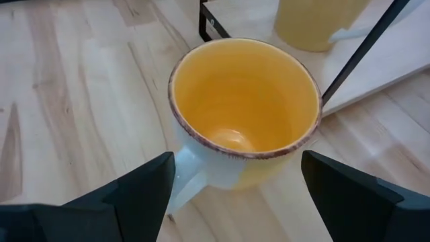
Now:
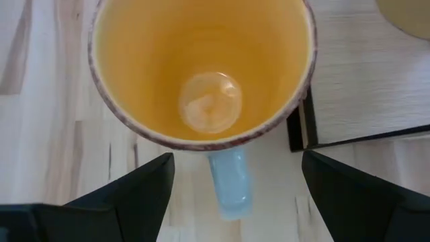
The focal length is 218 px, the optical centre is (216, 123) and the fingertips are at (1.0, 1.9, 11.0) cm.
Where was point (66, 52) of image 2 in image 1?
[64, 141]
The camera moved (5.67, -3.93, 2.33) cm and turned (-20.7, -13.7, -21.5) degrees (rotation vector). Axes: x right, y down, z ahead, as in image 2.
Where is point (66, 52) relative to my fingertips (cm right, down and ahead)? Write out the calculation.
Match in image 1: (64, 141)
Lens distortion: small
Without the rotation = (64, 141) rotated by (20.7, 13.7, 21.5) degrees = (141, 19)
Disparity in x = 141 - 66 = 75 px
Pixels from centre = 141 - 216 = -75 px
Depth = (focal length * move right - pixels from centre * move ahead) / disparity = (218 * 5.67 - (-75) * 2.33) / 75 = (1236.06 - (-174.75)) / 75 = 1410.81 / 75 = 18.8 cm
Right of the camera ≈ -13.1 cm
Down from the camera ≈ -6.2 cm
Offset = (right, down, depth) - fingertips = (-13.1, -6.2, 18.8) - (1.0, 1.9, 11.0) = (-14.1, -8.1, 7.8) cm
Between the fingers? no
